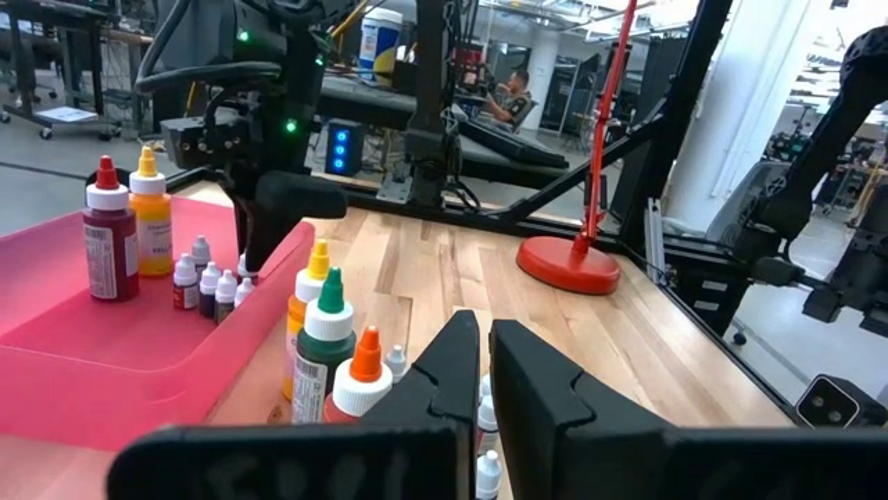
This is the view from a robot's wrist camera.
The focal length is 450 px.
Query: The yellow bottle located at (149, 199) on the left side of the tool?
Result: yes
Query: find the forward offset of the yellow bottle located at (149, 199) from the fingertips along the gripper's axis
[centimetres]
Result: 30.4 cm
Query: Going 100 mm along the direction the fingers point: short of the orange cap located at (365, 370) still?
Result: no
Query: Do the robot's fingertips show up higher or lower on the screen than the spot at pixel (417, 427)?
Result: higher
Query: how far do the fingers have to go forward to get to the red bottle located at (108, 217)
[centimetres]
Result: 25.8 cm
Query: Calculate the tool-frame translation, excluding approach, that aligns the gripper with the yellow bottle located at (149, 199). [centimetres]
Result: left 28.5 cm, then down 3.7 cm
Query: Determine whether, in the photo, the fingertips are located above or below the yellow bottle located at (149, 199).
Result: below
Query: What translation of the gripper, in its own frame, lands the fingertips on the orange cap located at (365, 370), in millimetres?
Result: left 49 mm, then down 68 mm, then forward 84 mm
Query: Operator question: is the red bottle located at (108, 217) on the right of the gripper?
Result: no
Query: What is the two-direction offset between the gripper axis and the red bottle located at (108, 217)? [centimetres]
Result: left 29.1 cm, then down 4.1 cm
